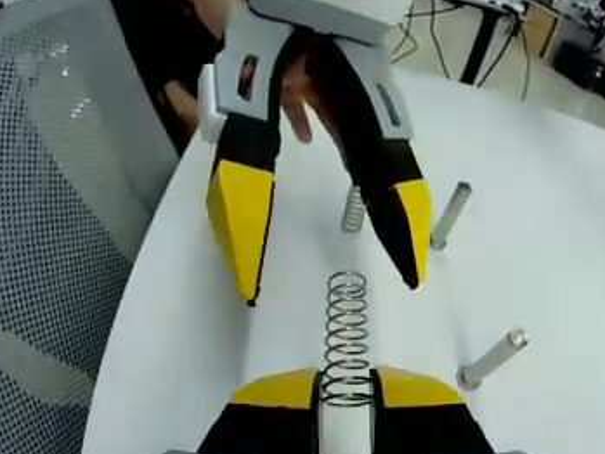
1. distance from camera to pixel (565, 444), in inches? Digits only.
6.2
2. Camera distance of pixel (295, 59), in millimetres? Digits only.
184
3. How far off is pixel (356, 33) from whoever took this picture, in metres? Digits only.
0.163
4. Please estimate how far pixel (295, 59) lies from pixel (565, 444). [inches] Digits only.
11.4
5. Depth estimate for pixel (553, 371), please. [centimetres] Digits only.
19.7
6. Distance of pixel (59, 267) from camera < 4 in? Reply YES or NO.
NO
